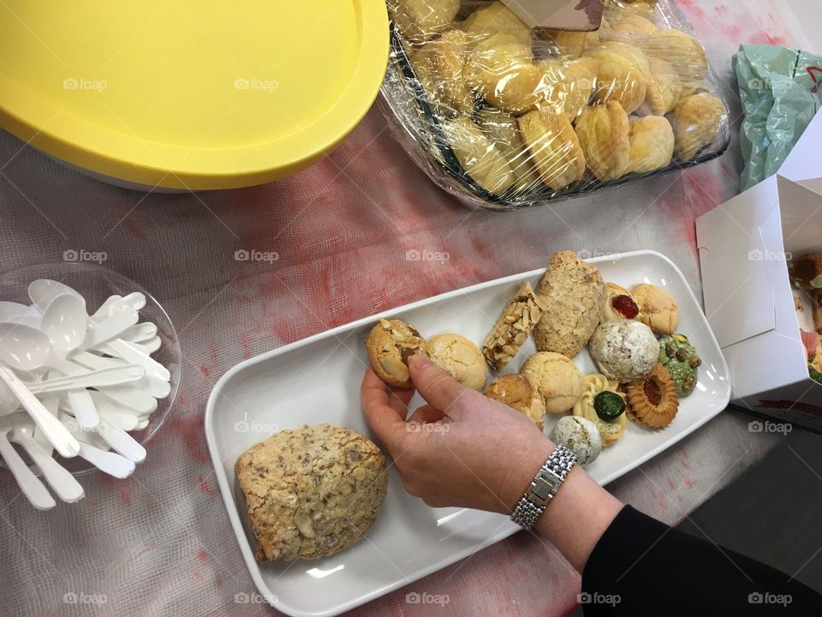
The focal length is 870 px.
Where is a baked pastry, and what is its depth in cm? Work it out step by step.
Location: (311, 491)
Opposite edges: (249, 520), (384, 458)
Size in the image = √((384 - 249)² + (520 - 458)²) = 149 px
True size ≈ 10.3 cm
Depth = focal length × true size / size in the image = 870 × 10.3 / 149 = 60.1 cm
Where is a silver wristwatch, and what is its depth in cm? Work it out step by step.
Location: (543, 488)
Opposite edges: (518, 524), (568, 449)
Size in the image = √((568 - 518)² + (524 - 449)²) = 90 px
True size ≈ 6.3 cm
Depth = focal length × true size / size in the image = 870 × 6.3 / 90 = 60.9 cm
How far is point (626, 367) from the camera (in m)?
0.75
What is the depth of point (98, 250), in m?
0.61
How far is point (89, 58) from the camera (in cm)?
51.0
